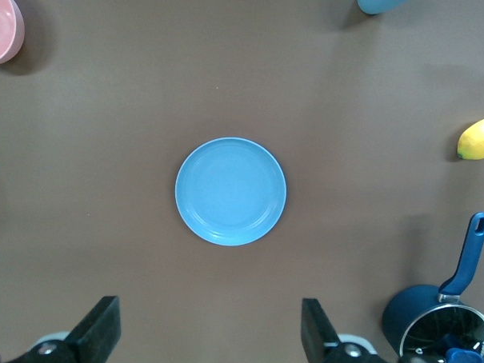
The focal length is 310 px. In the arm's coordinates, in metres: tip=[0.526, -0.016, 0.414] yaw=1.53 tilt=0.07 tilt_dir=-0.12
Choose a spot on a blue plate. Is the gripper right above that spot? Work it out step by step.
Blue plate: at (230, 192)
Going straight down, the gripper lands at: (227, 183)
Offset right in the picture ~ 0.007 m
Offset up in the picture ~ -0.017 m
Picture right, in the arm's axes = (cos(yaw), sin(yaw)) = (cos(1.53), sin(1.53)) = (0.041, 0.999)
Picture up, in the arm's axes = (-sin(yaw), cos(yaw)) = (-0.999, 0.041)
Move = offset right * picture right + offset up * picture up = 0.007 * (0.041, 0.999) + (-0.017) * (-0.999, 0.041) = (0.017, 0.006) m
Target = tip + move = (0.526, -0.016) + (0.017, 0.006) = (0.543, -0.010) m
Distance to move = sqrt(0.017**2 + 0.006**2) = 0.018 m
Lined up (within 0.02 m)? 0.018 < 0.02, so yes
